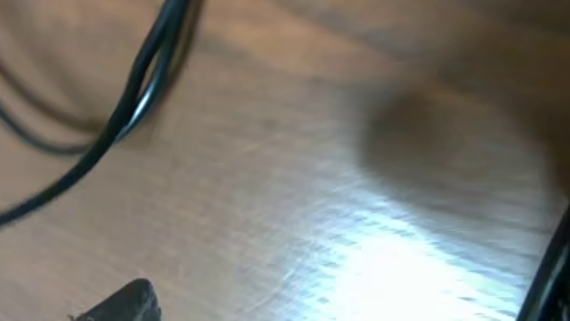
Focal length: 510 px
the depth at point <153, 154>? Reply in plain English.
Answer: Looks like 6.8 in.
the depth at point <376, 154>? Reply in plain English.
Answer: Looks like 5.3 in.
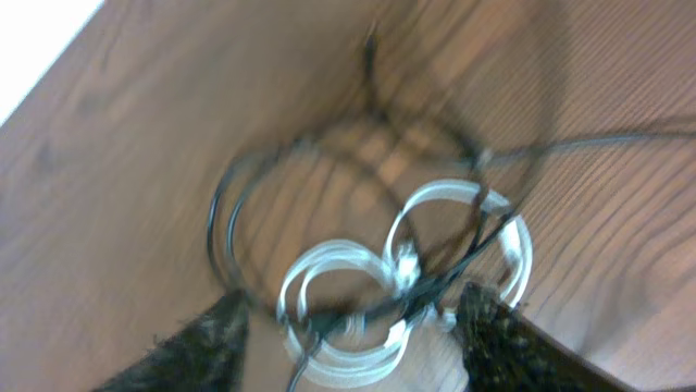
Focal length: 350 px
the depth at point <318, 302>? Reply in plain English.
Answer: Looks like 10.8 in.
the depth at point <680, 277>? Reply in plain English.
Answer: Looks like 8.7 in.
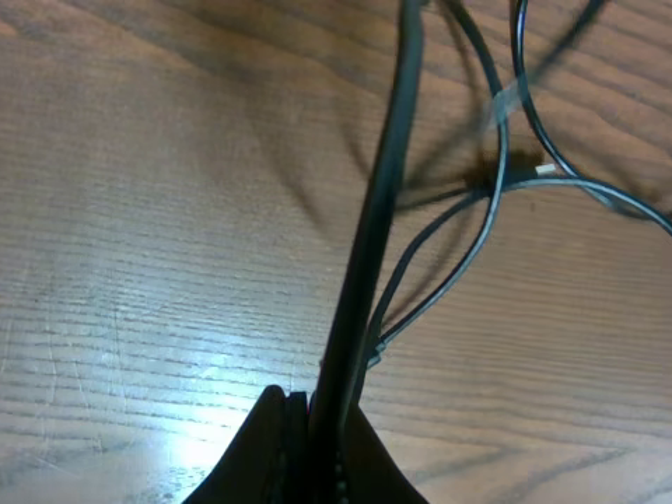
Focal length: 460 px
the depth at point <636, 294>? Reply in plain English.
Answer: Looks like 11.1 in.
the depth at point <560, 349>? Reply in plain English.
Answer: Looks like 10.8 in.
